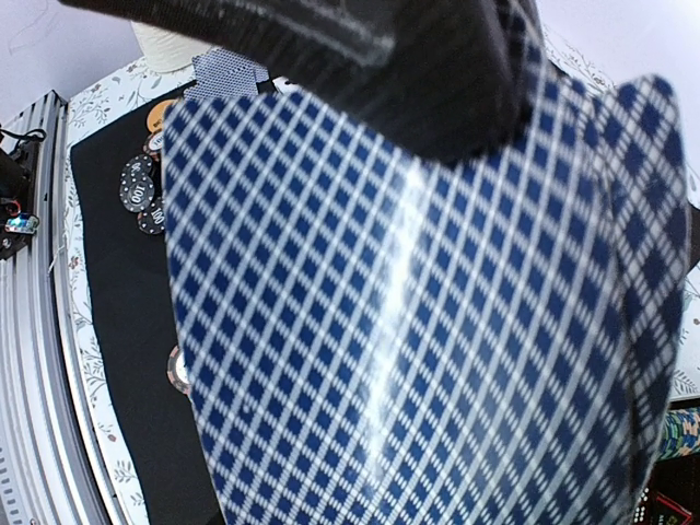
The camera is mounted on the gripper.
Guess how far the point at (144, 293) is from the lens. Answer in m.

about 0.29 metres

need distance the point at (277, 81) to the point at (89, 279)
Answer in m.

about 0.29 metres

Hey, which is nearer the camera, the point at (60, 105) or the point at (89, 279)?

the point at (89, 279)

Could you work out the distance between the point at (144, 293) and the point at (96, 248) in m?

about 0.08 metres

How distant is the point at (76, 240) from the point at (144, 142) in m?

about 0.13 metres

Distance of the point at (277, 81) from the lens in m?

about 0.37 metres

